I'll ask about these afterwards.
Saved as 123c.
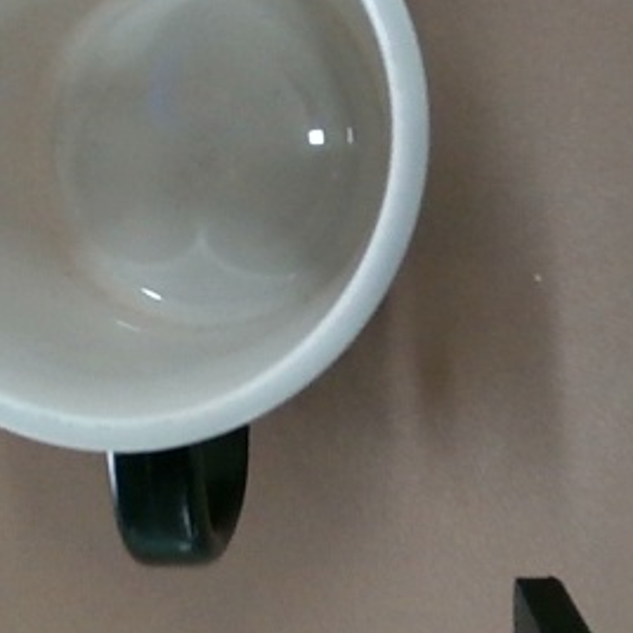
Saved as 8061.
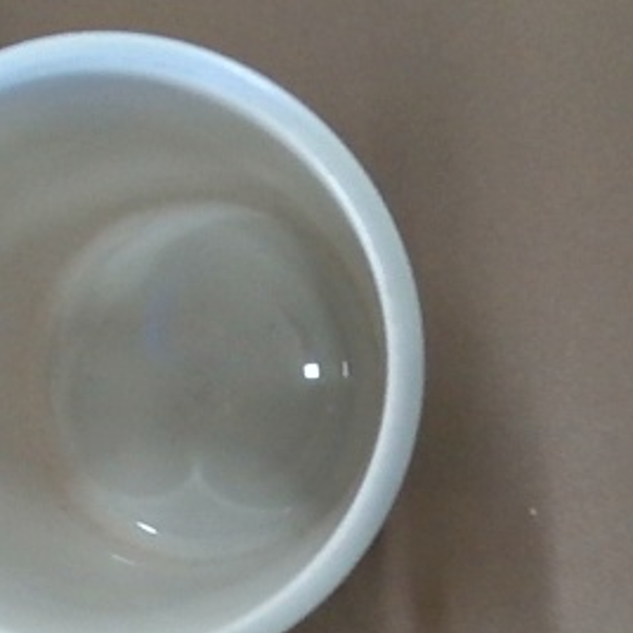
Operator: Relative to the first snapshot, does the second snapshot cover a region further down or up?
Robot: Up.
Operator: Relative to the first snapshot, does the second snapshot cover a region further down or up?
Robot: Up.
